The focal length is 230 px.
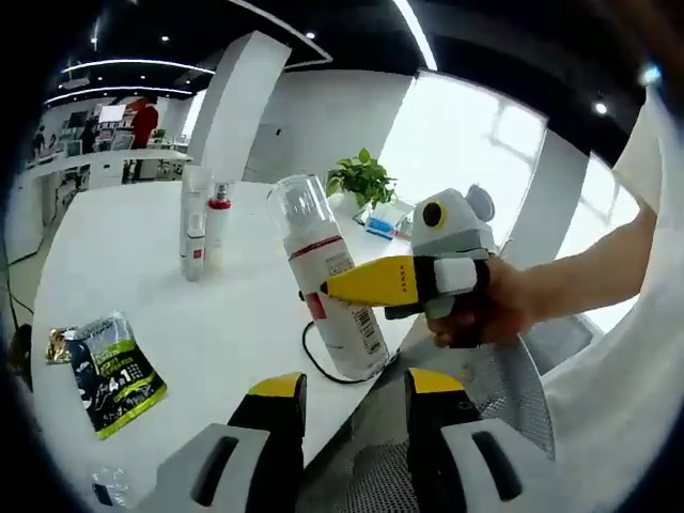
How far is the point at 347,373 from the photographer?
119mm

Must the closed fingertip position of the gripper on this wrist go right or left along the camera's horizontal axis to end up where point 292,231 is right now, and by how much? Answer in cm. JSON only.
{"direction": "left", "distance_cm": 2.9}

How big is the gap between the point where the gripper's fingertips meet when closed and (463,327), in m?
0.122

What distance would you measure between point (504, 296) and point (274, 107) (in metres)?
3.941

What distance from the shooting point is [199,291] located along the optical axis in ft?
0.979

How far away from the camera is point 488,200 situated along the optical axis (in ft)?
0.595

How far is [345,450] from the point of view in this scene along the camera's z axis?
185mm

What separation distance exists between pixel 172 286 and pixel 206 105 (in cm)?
296.1

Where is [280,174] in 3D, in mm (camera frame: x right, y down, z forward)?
(-1052, -1396, 2981)

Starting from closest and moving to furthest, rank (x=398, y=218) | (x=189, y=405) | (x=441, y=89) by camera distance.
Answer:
1. (x=189, y=405)
2. (x=398, y=218)
3. (x=441, y=89)

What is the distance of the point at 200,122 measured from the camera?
1.879m

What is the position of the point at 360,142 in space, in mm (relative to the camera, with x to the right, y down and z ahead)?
(100, -1567, 2465)

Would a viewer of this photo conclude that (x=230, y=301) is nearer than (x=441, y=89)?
Yes

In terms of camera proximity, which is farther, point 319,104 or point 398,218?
point 319,104

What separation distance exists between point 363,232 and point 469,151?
2017 millimetres

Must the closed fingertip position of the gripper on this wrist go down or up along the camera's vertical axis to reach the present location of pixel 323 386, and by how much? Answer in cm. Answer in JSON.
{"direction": "down", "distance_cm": 9.1}

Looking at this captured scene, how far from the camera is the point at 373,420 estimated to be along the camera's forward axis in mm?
228

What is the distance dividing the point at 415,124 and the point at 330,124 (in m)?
1.102

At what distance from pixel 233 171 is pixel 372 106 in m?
1.966

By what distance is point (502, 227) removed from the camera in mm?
2080

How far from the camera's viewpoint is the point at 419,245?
0.214m

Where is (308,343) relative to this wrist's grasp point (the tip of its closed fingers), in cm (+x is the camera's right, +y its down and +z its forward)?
(-6.0, 5.3, 18.0)

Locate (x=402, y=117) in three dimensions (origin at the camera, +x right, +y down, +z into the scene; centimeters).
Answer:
(60.3, -185.2, 223.1)

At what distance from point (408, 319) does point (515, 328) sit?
29.9 centimetres

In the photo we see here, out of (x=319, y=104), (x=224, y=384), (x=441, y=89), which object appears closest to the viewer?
(x=224, y=384)

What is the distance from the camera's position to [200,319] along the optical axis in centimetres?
25.6
